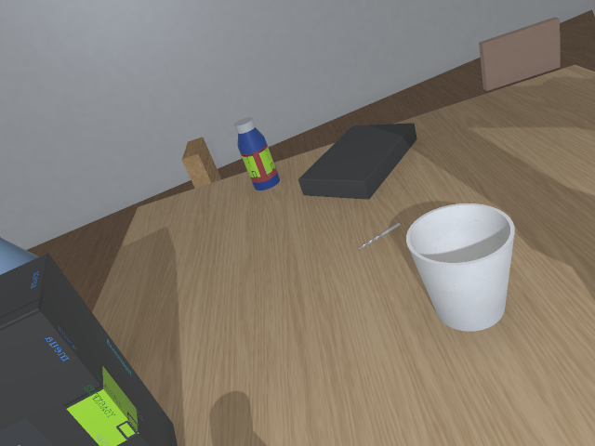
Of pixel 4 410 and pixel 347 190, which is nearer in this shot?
pixel 4 410

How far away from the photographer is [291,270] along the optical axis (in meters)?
0.552

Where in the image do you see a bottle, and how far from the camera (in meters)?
(256, 155), 0.724 meters

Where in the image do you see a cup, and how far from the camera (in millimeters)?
(464,283), 362 millimeters

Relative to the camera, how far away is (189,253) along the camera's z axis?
25.98 inches

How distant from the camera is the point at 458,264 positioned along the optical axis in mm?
349

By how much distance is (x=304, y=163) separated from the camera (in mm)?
793

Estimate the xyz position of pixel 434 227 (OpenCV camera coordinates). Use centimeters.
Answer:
(12.4, 0.4, 42.0)

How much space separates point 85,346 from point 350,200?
421 mm

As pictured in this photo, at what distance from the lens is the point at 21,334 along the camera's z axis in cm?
25.8

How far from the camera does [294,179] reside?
0.754 metres

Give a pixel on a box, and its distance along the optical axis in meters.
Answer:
(359, 161), 0.671 meters

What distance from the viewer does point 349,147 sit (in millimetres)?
722

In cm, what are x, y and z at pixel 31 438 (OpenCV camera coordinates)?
(-16.4, 13.2, 28.6)

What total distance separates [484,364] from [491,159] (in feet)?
1.114

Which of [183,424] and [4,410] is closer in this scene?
[4,410]

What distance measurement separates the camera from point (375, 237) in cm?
55.1

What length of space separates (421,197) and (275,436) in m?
0.351

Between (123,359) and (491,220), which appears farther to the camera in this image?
(491,220)

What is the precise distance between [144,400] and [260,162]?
439mm
